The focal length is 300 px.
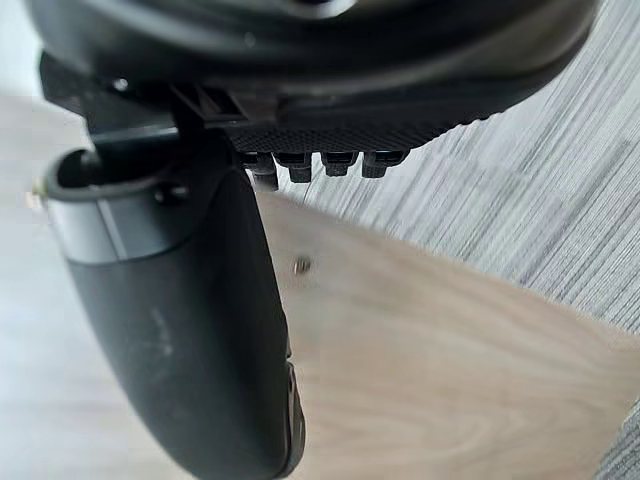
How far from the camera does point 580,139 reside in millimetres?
670

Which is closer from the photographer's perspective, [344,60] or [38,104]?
[344,60]

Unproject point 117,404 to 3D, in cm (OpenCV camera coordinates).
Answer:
(-7.9, 6.1, 11.4)

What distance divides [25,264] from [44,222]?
15 mm

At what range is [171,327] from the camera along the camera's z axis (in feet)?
0.167

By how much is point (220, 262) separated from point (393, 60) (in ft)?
0.142

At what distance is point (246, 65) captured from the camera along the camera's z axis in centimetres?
4.5

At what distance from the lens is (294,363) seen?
0.486ft

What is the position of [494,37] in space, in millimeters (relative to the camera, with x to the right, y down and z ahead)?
(24, -30, 43)

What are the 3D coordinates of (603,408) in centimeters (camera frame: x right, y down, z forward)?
(29.9, 17.7, 31.6)

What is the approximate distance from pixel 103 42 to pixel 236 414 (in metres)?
0.068

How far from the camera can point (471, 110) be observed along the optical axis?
2.25 inches

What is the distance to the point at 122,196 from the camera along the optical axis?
42mm

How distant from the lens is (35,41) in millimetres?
103

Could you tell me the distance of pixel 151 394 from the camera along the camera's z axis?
0.055m

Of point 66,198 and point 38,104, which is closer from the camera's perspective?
point 66,198

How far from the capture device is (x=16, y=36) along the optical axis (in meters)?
0.102

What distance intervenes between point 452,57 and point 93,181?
0.192 feet

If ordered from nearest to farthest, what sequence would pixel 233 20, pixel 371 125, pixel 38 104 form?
pixel 233 20, pixel 371 125, pixel 38 104

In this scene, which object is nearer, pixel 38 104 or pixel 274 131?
pixel 274 131

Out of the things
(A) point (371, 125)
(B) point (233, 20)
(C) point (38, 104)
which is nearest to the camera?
(B) point (233, 20)

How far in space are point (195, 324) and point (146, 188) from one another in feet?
0.080
